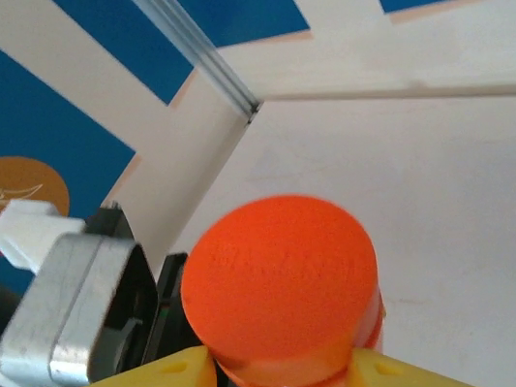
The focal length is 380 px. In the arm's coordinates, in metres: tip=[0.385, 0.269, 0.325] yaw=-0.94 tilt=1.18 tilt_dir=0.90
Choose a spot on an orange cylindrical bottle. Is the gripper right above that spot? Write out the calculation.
Orange cylindrical bottle: at (282, 299)
Spot straight below the gripper: (282, 367)
Gap right in the picture ~ 0.008 m
Gap up in the picture ~ 0.011 m
Picture right, in the arm's axes = (cos(yaw), sin(yaw)) = (cos(-0.94), sin(-0.94)) = (0.590, -0.808)
Picture up, in the arm's axes = (-sin(yaw), cos(yaw)) = (0.808, 0.590)
Move = gap right * picture right + gap up * picture up = 0.008 * (0.590, -0.808) + 0.011 * (0.808, 0.590) = (0.014, 0.000) m
New position = tip + move = (0.385, 0.269) + (0.014, 0.000) = (0.399, 0.269) m
Length of the move = sqrt(0.014**2 + 0.000**2) = 0.014 m
Lined up (within 0.02 m)? 0.014 < 0.02, so yes
